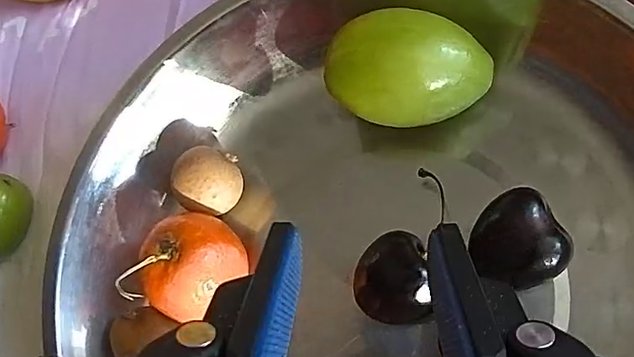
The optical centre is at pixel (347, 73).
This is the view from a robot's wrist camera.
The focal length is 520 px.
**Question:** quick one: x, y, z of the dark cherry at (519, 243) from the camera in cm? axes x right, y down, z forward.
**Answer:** (4.4, 3.9, 13.3)

